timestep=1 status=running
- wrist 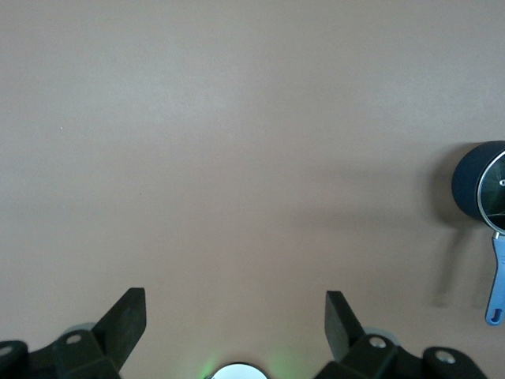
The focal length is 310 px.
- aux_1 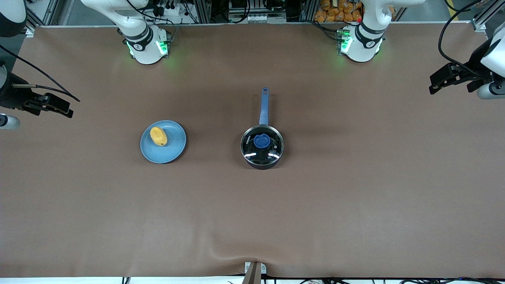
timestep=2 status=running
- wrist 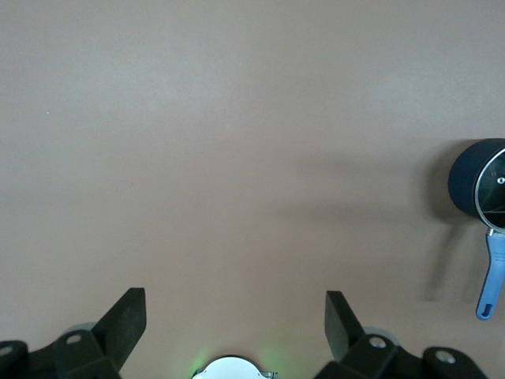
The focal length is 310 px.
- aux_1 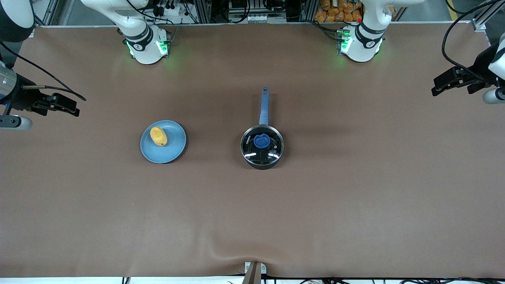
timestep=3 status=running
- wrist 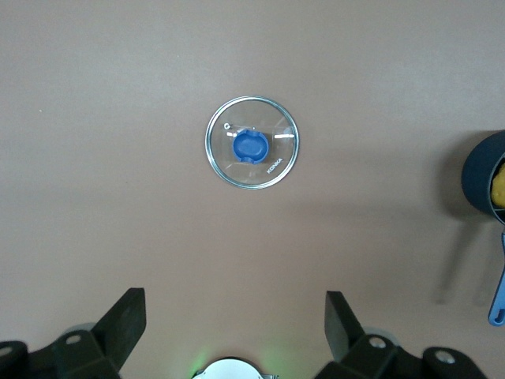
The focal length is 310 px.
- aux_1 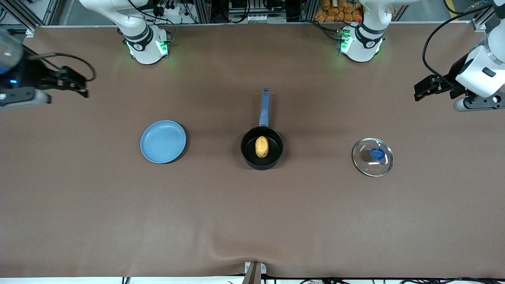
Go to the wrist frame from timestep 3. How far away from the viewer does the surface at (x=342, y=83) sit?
Around 0.534 m.
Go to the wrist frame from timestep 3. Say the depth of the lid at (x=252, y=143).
Around 0.512 m.
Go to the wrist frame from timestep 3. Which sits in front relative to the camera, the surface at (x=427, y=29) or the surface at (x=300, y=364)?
The surface at (x=427, y=29).
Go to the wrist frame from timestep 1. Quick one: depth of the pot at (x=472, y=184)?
Around 0.535 m.
